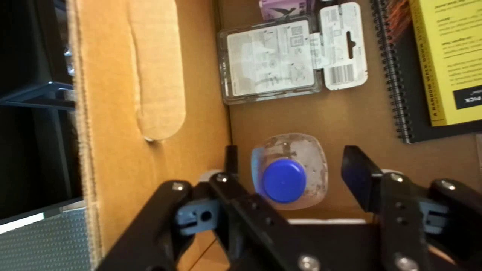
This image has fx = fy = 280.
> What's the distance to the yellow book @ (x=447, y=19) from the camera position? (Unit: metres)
Approximately 0.285 metres.
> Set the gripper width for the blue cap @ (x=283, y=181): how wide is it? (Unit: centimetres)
I'd put it at 3.0 centimetres.
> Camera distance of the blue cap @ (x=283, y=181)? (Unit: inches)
The depth is 7.3 inches.
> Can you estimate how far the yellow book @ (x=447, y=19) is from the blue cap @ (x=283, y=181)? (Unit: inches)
The distance is about 10.1 inches.
